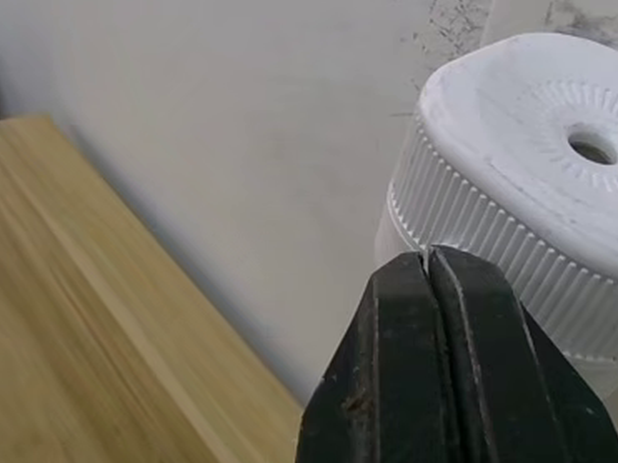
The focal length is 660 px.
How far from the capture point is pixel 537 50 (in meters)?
0.113

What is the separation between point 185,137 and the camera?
40.3 cm

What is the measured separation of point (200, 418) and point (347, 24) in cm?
21.5

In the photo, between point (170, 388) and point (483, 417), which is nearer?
point (483, 417)

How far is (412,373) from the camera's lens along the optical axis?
0.066 m

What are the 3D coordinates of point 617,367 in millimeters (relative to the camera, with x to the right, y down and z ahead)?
(49, 22, 99)

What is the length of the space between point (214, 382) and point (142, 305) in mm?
73

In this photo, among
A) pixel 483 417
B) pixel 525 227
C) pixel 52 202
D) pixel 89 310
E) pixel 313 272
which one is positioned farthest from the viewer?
pixel 52 202

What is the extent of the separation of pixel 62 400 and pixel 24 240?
13.6 cm

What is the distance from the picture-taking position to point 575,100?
10.6 centimetres

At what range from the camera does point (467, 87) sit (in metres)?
0.103

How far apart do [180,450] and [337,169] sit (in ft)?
0.530

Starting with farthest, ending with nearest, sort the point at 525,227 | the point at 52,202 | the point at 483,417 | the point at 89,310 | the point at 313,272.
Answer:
the point at 52,202 > the point at 89,310 > the point at 313,272 > the point at 525,227 > the point at 483,417

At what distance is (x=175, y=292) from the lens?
0.416 m

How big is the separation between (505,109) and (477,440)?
5.9cm

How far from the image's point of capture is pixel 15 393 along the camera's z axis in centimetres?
35.1

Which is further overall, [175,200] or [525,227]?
[175,200]

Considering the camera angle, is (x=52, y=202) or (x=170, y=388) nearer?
(x=170, y=388)

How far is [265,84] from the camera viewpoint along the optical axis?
1.010 feet

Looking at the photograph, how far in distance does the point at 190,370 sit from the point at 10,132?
28.9 cm

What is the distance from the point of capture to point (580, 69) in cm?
11.1

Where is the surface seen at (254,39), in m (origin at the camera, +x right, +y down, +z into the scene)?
(-0.025, -0.090, 0.303)

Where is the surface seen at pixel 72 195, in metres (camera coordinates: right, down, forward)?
(-0.168, -0.026, 0.482)
